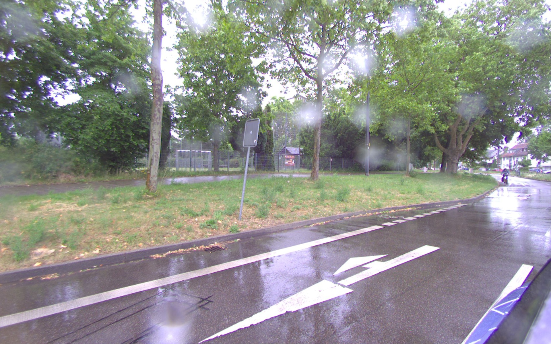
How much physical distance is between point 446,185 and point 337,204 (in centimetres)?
1304

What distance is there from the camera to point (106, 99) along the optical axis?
1421 centimetres

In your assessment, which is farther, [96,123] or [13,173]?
[96,123]

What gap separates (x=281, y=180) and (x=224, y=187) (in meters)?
4.14

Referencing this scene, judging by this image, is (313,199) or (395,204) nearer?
(313,199)

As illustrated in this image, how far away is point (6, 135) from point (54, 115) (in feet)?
7.76

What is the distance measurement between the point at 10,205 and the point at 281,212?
21.3 ft

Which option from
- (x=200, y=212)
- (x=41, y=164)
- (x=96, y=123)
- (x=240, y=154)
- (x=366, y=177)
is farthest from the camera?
(x=240, y=154)

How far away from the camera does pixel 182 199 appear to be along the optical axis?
8.17 metres

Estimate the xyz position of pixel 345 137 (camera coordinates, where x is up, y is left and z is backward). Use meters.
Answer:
(3.08, -7.53, -29.30)

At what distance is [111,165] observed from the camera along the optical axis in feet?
49.7

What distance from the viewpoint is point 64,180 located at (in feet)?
39.8

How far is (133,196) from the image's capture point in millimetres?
7848

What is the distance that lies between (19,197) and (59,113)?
7.80 metres

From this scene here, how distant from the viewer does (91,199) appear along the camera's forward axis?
7.40m

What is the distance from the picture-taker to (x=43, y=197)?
283 inches

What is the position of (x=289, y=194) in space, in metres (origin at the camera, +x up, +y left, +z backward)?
(-0.91, -0.65, -10.35)

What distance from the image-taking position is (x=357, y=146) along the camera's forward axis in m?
32.5

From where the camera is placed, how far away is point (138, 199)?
25.3ft

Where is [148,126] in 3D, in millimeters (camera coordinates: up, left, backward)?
(2117, 6393, -14726)

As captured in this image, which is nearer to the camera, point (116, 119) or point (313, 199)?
point (313, 199)

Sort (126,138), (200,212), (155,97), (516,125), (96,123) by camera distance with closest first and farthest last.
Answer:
(200,212) → (155,97) → (96,123) → (126,138) → (516,125)

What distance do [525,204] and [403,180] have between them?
624cm
